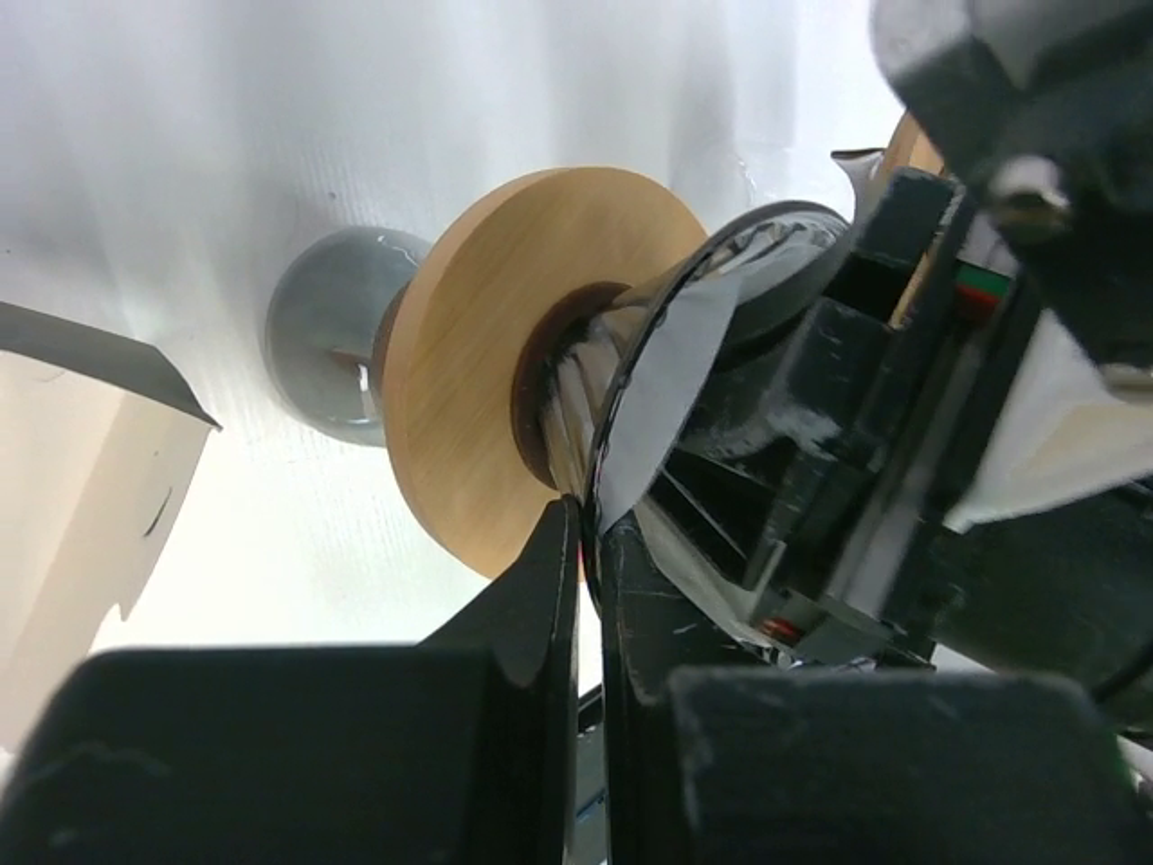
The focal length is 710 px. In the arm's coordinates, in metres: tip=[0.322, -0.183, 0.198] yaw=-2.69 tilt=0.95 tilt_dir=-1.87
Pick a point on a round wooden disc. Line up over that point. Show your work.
Round wooden disc: at (553, 233)
Where the gripper would land: (466, 476)
Offset right in the picture ≈ 0.021 m
Offset up in the picture ≈ 0.061 m
Picture right, in the arm's axes = (cos(yaw), sin(yaw)) = (cos(-2.69), sin(-2.69)) = (-0.900, -0.436)
Picture up, in the arm's axes = (-sin(yaw), cos(yaw)) = (0.436, -0.900)
Move = offset right * picture right + offset up * picture up = 0.021 * (-0.900, -0.436) + 0.061 * (0.436, -0.900) = (0.008, -0.064) m
New position = tip + move = (0.322, -0.183) + (0.008, -0.064) = (0.330, -0.247) m
Length of the move = sqrt(0.008^2 + (-0.064)^2) = 0.064 m
Already lined up (within 0.02 m)? 0.064 >= 0.02, so no
